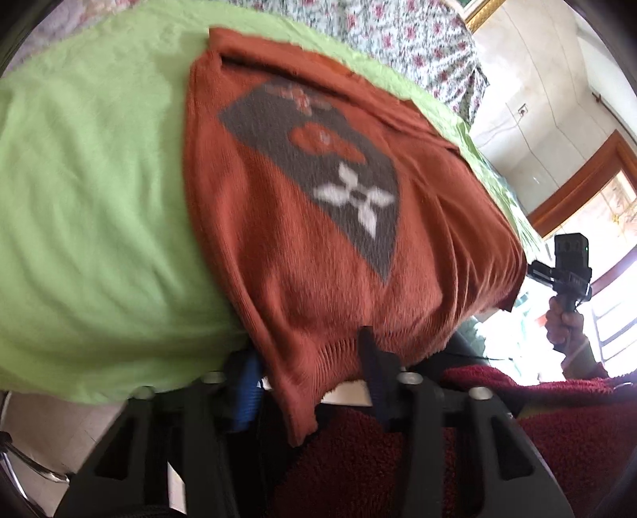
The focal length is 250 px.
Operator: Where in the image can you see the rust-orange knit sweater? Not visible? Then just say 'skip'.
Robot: (303, 239)
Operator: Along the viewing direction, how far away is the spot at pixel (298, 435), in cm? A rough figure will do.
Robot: Close to 10 centimetres.
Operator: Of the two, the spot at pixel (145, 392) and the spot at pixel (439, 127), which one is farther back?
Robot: The spot at pixel (439, 127) is the farther one.
